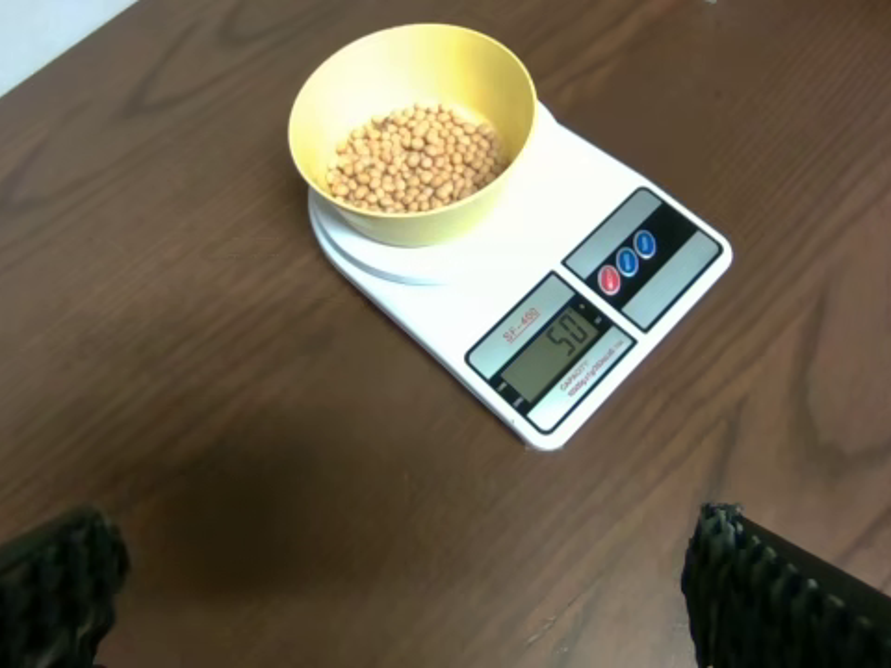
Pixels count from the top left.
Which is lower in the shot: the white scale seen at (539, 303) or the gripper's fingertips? The gripper's fingertips
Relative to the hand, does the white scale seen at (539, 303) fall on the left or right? Right
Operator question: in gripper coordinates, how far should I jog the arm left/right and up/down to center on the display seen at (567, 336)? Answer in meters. Right by 0.08m; down by 0.06m
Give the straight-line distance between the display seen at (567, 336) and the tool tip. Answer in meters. Approx. 0.22m
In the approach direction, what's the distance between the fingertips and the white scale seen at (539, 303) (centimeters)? Approx. 21cm
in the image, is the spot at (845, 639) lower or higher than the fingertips Lower
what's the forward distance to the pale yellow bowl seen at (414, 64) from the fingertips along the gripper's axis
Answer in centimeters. Approx. 28cm
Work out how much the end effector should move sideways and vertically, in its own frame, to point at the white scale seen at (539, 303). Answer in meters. Right by 0.07m; down by 0.05m
